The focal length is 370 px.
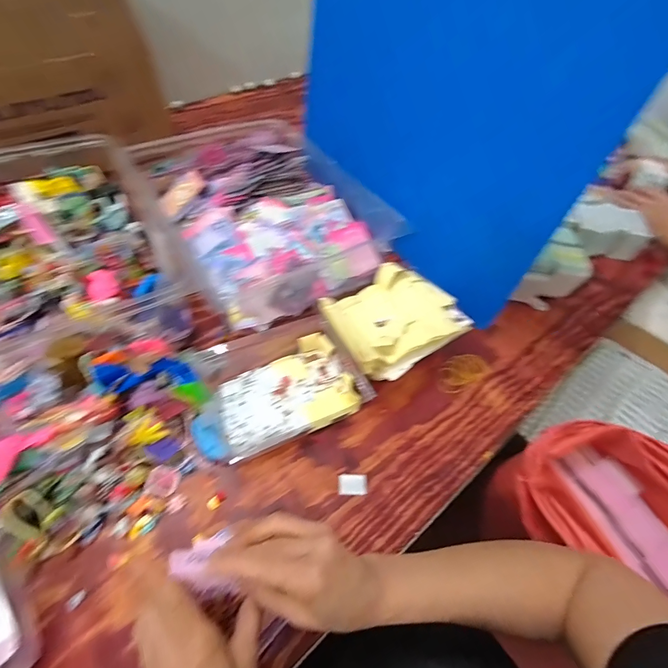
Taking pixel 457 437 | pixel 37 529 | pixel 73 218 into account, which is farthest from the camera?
pixel 73 218

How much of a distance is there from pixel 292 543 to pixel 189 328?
36.7 cm

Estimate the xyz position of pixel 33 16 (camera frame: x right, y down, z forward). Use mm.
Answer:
(-577, -610, 707)

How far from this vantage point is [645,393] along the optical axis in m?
0.78

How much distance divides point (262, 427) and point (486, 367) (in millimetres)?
367

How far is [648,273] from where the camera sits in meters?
0.79

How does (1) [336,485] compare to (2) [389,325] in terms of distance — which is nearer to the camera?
(1) [336,485]

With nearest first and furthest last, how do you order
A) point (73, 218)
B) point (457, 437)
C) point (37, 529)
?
point (37, 529) → point (457, 437) → point (73, 218)

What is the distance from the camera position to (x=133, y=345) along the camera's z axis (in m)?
0.51

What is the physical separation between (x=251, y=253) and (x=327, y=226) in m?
0.14

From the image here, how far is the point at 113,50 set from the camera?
77.2 centimetres

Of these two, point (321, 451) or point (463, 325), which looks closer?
point (321, 451)

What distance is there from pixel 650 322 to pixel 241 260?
91.8 centimetres

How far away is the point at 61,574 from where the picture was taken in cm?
39.3

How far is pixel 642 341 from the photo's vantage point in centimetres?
83.4

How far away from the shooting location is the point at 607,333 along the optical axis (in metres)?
0.87

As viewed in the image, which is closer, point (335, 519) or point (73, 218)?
point (335, 519)

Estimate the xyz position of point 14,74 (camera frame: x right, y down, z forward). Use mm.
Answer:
(-618, -502, 711)

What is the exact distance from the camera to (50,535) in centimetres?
39.2

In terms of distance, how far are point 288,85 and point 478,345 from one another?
107.5cm

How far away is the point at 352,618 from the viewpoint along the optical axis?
28.4 cm

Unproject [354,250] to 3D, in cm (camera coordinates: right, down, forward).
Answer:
(3.7, -14.9, 66.0)

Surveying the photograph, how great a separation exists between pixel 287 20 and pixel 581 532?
118.6 cm
